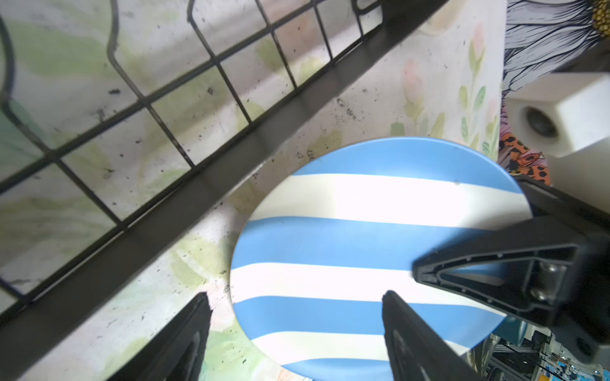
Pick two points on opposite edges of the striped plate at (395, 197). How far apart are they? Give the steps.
Physical span ≈ 19.8 cm
Edge pixels: (235, 311), (528, 205)
Span in pixels = √((528 − 235)² + (311 − 205)²) = 312 px
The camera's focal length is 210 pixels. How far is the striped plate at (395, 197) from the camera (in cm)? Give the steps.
Distance = focal length × physical span / span in pixels = 210 × 19.8 / 312 = 13.3 cm
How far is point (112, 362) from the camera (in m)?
0.117
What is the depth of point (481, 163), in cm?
12.0
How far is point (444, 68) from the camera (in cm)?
27.3
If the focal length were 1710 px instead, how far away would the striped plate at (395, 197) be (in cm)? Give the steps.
Distance = focal length × physical span / span in pixels = 1710 × 19.8 / 312 = 108.5 cm
